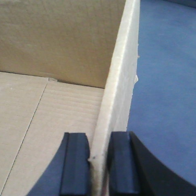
Along the viewing direction, how far away is the point at (156, 56)? Reply in plain English.
=> It's about 73.2 cm away.
Tell me the distance from the camera to the point at (70, 157). Reply in plain English.
=> The camera is 8.6 cm from the point at (70, 157).
In terms of distance to the camera, which is greater: the point at (118, 119) or the belt at pixel (177, 90)? Reply in plain English.
=> The belt at pixel (177, 90) is the more distant one.
State how much farther from the camera the point at (43, 168) is than the point at (138, 145). Reply in plain English.
=> About 19.8 cm further away.
